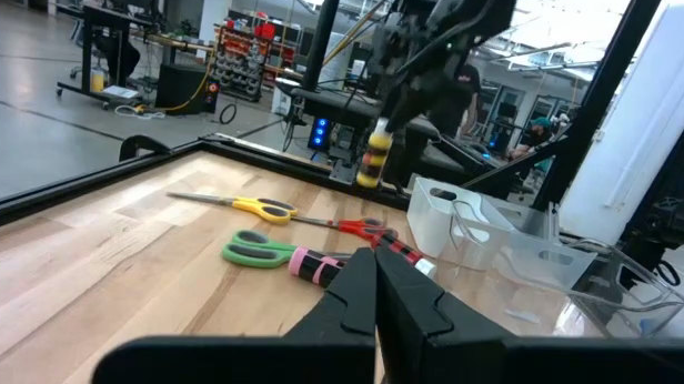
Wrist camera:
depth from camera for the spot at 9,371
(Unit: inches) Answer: The camera is 9.1 inches from the spot at 9,371.
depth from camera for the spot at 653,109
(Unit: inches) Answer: The camera is 130.5 inches from the spot at 653,109.
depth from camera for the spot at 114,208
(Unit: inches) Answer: The camera is 17.7 inches from the spot at 114,208.
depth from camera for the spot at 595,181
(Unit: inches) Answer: The camera is 140.8 inches from the spot at 595,181.
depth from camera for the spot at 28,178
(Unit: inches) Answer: The camera is 81.5 inches from the spot at 28,178.
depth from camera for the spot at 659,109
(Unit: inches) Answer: The camera is 129.6 inches from the spot at 659,109.
